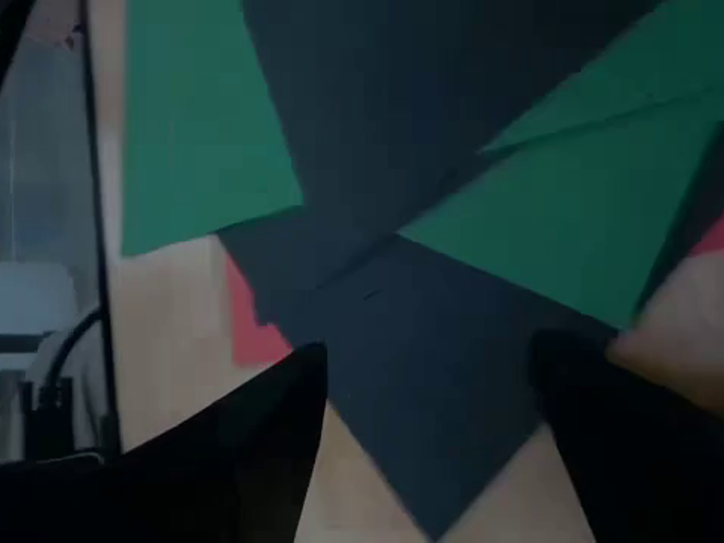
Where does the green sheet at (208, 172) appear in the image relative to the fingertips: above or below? Above.
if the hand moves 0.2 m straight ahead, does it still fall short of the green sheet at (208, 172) Nope.
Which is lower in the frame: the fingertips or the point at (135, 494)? The point at (135, 494).
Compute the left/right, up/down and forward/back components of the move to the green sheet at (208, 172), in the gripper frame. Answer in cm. left by 8.9, up by 2.2 and forward by 12.0
